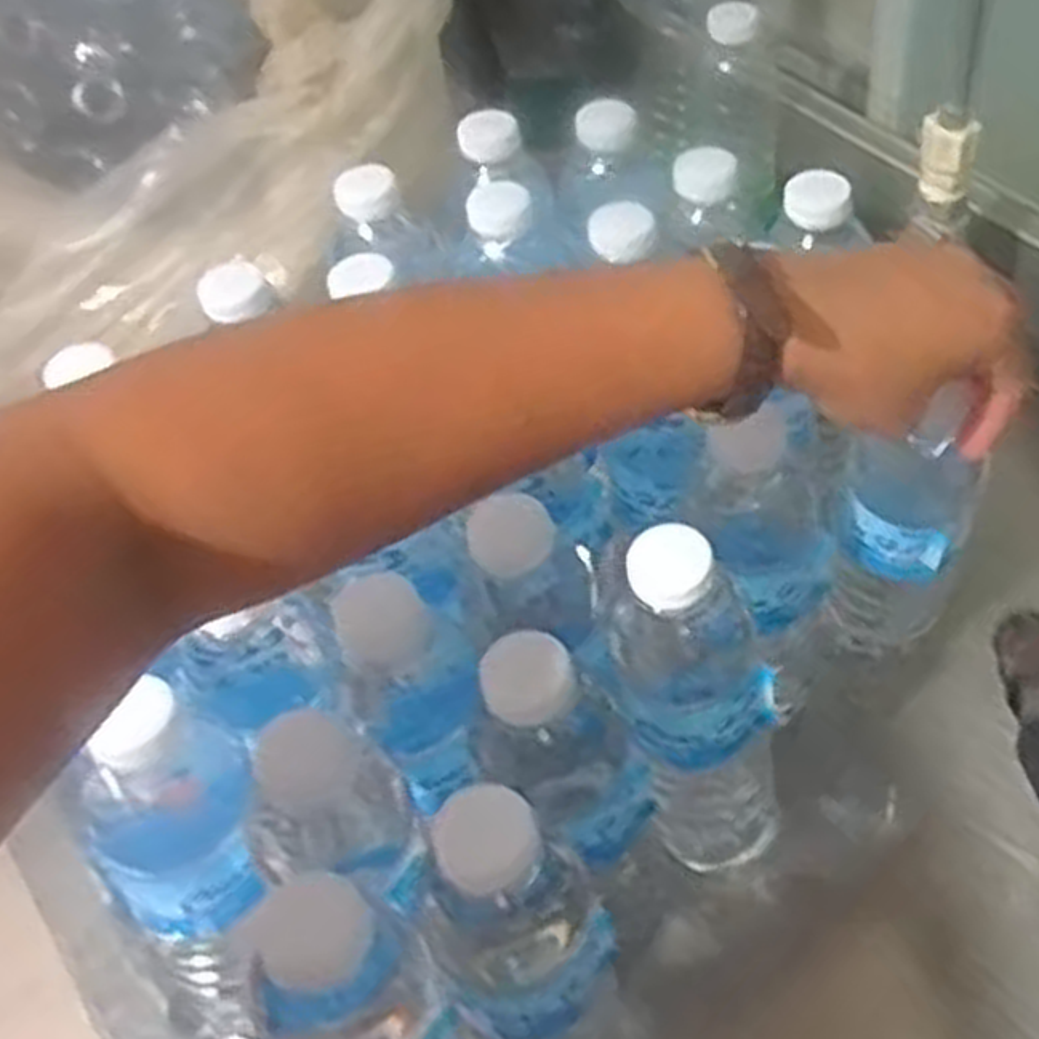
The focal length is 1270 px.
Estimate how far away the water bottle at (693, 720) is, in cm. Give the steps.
Edges: (655, 524), (740, 864)
Real size ≈ 14.5 cm
Size in pixels = sqrt((740 - 655)^2 + (864 - 524)^2) = 350 px
Depth = focal length * real size / size in pixels = 1270 * 14.5 / 350 = 52.6 cm
